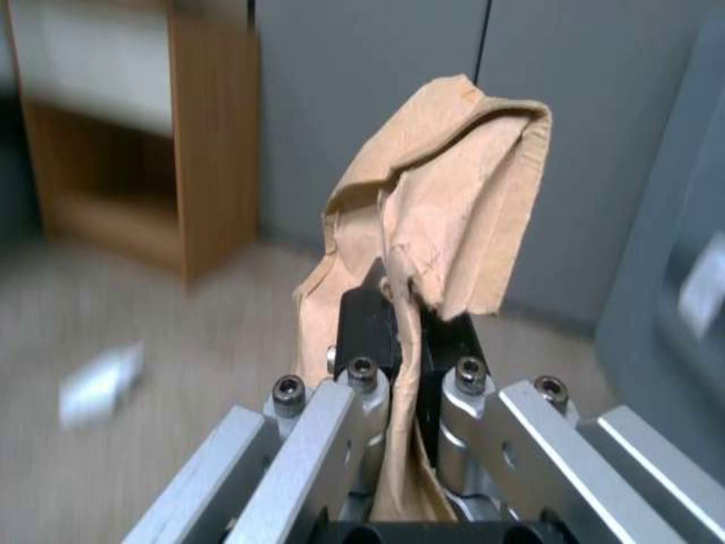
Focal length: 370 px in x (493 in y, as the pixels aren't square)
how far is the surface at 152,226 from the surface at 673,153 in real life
1146mm.
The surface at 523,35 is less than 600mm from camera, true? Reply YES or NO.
NO.
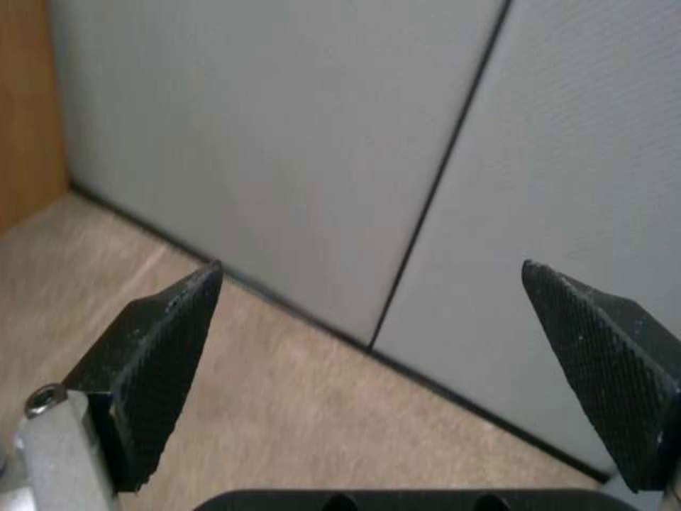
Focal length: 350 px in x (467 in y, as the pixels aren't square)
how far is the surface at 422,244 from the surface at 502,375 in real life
197mm.
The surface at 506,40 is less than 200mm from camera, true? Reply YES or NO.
NO.
